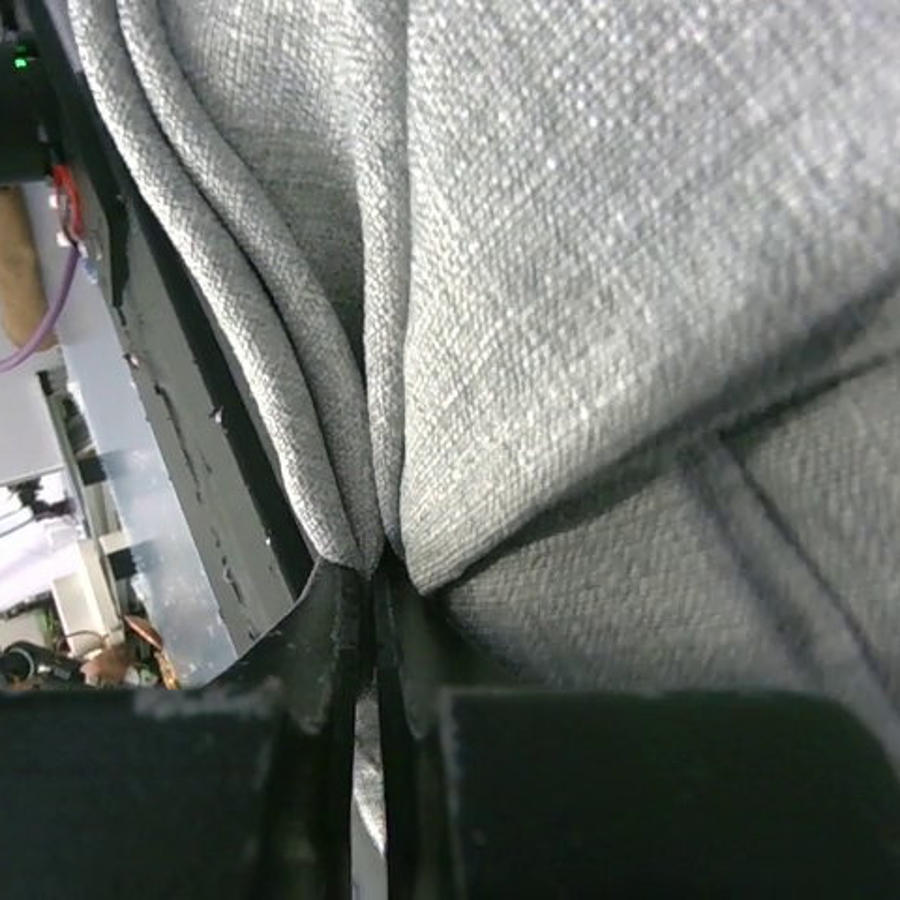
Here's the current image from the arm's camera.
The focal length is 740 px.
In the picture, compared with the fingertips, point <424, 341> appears higher.
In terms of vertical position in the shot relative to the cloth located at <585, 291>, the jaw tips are further down.
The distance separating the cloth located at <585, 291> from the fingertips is 76 mm.
